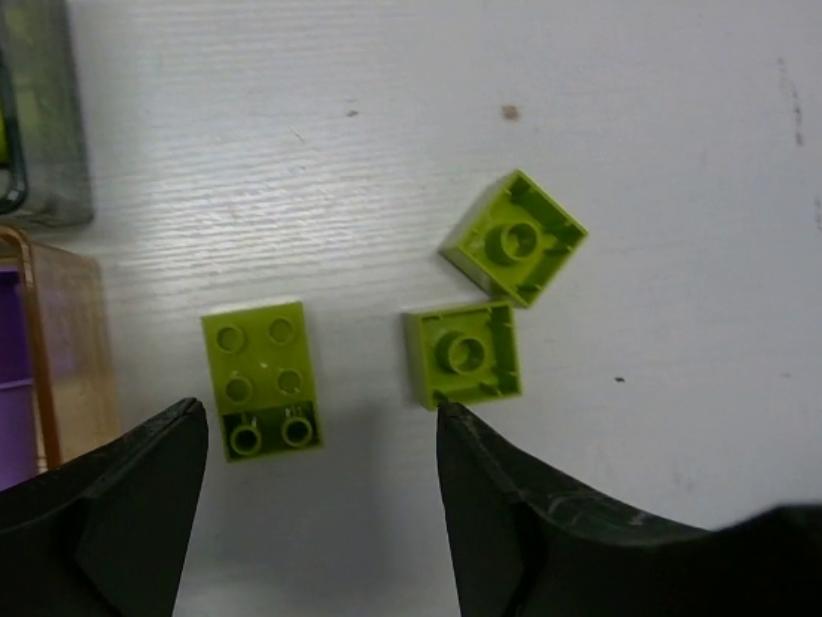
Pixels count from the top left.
> Follow the gripper's pointing line: does it get within 3 cm of the amber bin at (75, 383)? Answer yes or no.
no
> How much reach is still needed along the approach axis to get level with the amber bin? Report lengths in cm. Tell me briefly.
Roughly 0.8 cm.
